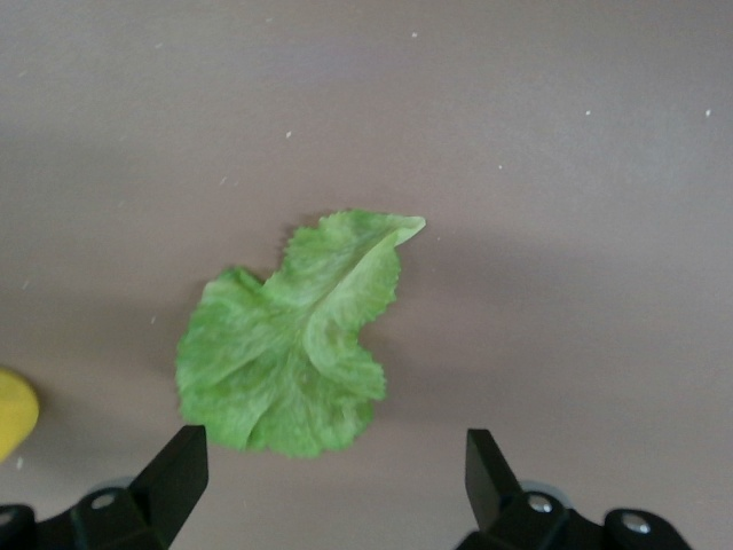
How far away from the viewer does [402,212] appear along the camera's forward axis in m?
0.241

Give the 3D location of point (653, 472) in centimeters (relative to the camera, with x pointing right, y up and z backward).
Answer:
(20.7, -14.3, -32.1)

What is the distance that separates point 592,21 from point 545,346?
183mm

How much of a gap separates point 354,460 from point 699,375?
242mm

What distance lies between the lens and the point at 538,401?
28.9cm

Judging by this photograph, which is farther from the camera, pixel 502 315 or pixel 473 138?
pixel 502 315

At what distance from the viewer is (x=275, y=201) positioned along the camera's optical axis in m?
0.230

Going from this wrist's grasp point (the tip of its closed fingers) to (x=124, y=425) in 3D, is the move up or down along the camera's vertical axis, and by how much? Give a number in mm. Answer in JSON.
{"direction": "down", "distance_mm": 26}

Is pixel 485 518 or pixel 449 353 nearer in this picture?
pixel 485 518

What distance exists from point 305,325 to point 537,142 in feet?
0.528

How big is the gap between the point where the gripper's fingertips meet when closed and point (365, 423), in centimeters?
11.0

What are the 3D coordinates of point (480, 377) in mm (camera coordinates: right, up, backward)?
(69, -63, -277)

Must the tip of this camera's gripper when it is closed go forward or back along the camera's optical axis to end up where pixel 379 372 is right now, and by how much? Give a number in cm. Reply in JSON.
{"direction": "forward", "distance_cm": 6.8}

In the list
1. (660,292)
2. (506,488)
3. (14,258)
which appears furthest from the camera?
(660,292)

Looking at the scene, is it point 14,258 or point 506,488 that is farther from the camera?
point 14,258

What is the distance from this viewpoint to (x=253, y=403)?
0.819 feet

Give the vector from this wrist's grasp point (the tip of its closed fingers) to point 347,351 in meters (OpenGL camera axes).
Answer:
(-0.001, 0.020, -0.073)

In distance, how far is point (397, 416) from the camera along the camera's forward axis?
0.278 m

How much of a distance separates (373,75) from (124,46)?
0.116 meters

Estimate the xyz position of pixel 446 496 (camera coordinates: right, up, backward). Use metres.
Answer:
(0.052, -0.150, -0.301)

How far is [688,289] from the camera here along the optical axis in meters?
0.280

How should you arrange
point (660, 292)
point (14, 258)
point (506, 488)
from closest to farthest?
point (506, 488) → point (14, 258) → point (660, 292)

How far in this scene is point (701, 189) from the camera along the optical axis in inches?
10.30

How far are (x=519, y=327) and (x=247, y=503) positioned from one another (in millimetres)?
204

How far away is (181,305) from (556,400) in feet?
0.786

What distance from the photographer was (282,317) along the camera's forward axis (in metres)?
0.238

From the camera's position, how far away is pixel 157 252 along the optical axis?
0.753ft
